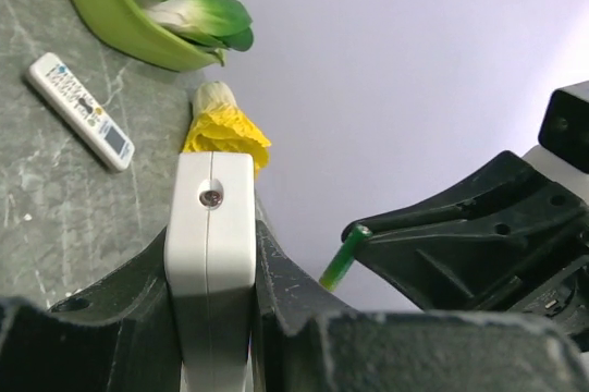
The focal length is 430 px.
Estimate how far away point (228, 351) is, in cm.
11.6
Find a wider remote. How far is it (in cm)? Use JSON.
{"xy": [81, 112], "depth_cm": 41.1}
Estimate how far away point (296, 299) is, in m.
0.082
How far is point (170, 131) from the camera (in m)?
0.633
